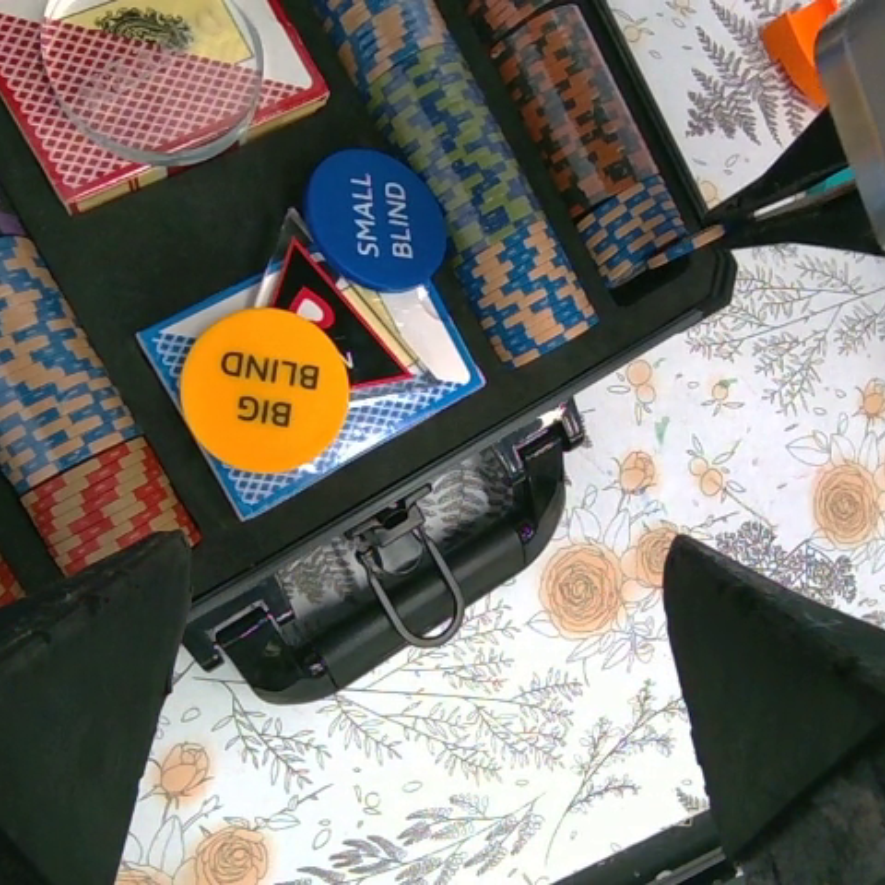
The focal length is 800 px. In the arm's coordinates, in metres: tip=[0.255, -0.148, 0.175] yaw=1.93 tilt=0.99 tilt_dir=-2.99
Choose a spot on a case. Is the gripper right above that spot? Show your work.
Case: at (170, 244)
Spot straight below the gripper: (323, 537)
Error right in the image ≈ -0.049 m
Error up in the image ≈ 0.091 m
Image right, in the arm's axes = (cos(yaw), sin(yaw)) = (cos(1.93), sin(1.93)) = (-0.352, 0.936)
Image up, in the arm's axes = (-sin(yaw), cos(yaw)) = (-0.936, -0.352)
Move = error right × image right + error up × image up = -0.049 × (-0.352, 0.936) + 0.091 × (-0.936, -0.352) = (-0.068, -0.078) m
Goal = tip + move = (0.255, -0.148) + (-0.068, -0.078) = (0.187, -0.226) m
Length of the move = √((-0.068)² + (-0.078)²) = 0.103 m
Lined up (within 0.02 m)? 0.103 ≥ 0.02, so no
